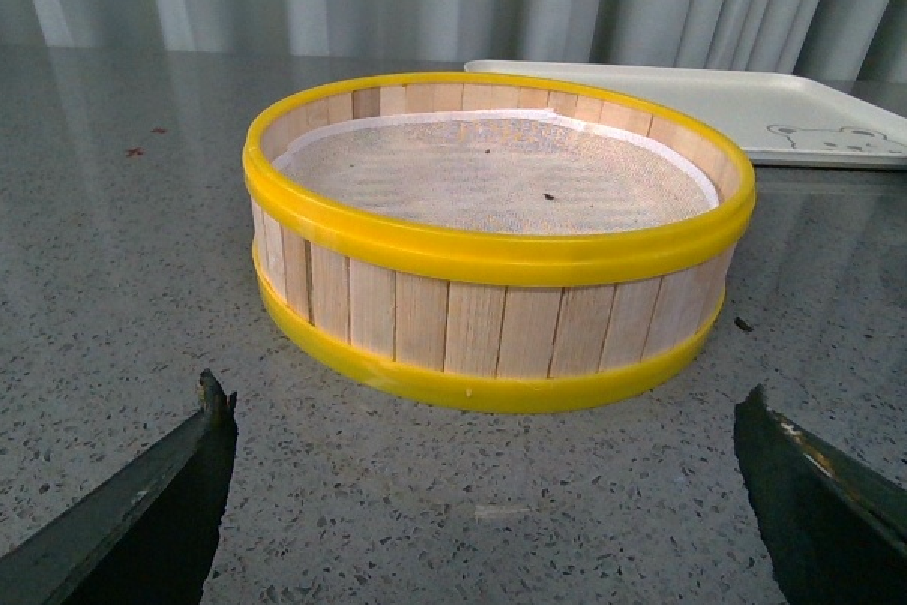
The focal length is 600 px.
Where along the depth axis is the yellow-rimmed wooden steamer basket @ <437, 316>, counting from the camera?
19.3 cm
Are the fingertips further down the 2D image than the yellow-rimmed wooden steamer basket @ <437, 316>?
yep
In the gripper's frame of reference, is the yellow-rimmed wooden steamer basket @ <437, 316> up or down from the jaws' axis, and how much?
3.3 cm down
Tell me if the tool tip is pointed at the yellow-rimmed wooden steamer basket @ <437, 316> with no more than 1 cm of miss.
nope
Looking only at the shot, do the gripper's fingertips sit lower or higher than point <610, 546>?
higher
